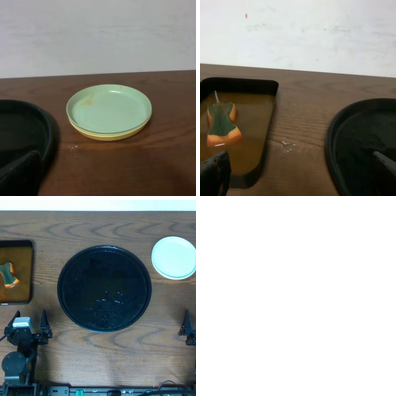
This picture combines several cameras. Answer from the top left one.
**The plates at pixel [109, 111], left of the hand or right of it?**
Left.

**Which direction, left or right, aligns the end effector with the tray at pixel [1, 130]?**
Left.

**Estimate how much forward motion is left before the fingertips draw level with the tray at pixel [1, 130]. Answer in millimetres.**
224 mm.

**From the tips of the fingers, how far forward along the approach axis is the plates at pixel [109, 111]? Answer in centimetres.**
28.4 cm.

